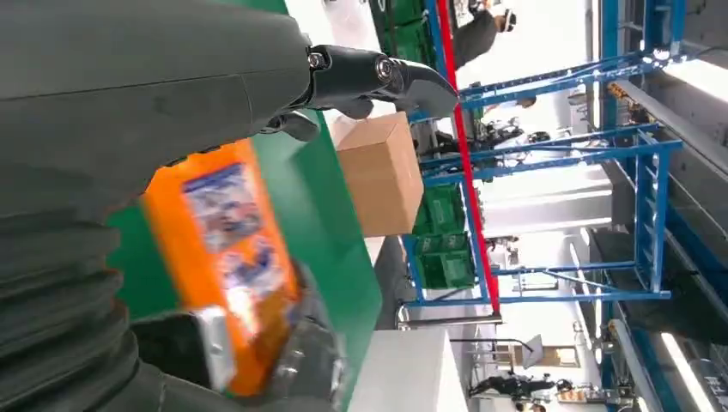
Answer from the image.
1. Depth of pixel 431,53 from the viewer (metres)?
2.14
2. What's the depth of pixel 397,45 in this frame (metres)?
2.11
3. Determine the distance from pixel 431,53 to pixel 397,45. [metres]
0.21
